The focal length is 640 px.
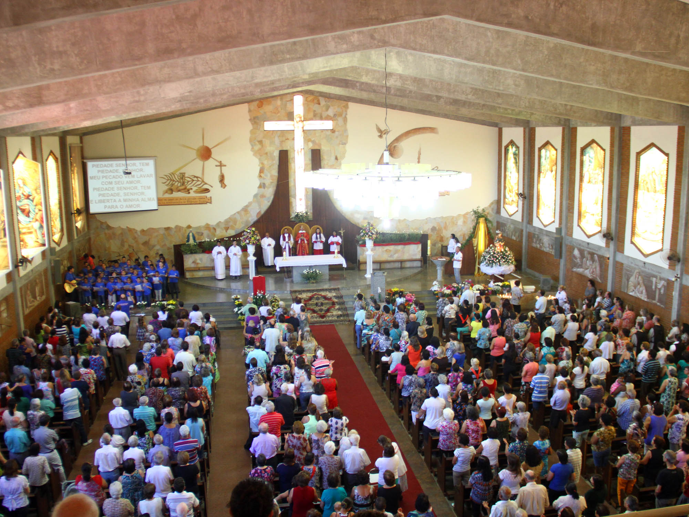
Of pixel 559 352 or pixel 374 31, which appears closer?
pixel 374 31

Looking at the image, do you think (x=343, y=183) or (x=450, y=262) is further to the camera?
(x=450, y=262)

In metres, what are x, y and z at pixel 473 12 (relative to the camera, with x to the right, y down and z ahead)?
(1.35, -2.57, 6.71)

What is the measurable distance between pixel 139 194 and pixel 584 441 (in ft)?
49.5

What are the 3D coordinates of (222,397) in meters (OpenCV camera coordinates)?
(-2.45, 2.79, 12.87)

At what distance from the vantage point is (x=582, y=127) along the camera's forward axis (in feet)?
59.5

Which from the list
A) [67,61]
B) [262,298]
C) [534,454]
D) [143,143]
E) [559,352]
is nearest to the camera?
[67,61]

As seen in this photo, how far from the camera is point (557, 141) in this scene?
64.0ft

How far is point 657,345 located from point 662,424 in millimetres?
5168

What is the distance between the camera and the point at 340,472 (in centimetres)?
834

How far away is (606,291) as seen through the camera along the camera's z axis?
16.8m

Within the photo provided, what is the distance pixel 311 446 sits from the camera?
28.4 ft

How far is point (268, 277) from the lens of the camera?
70.0ft

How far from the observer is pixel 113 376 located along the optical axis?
45.2ft

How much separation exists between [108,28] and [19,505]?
5716 millimetres

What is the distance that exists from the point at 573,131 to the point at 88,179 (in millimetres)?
14748

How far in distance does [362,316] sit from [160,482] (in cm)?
801

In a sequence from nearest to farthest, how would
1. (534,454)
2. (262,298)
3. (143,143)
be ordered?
(534,454) → (262,298) → (143,143)

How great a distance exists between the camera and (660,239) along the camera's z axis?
48.4 ft

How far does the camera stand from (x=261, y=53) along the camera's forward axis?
8.99m

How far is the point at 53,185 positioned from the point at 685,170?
1622 centimetres

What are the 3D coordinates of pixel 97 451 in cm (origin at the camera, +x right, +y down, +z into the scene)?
(-321, 251, 830)

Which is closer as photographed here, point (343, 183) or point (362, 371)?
point (343, 183)
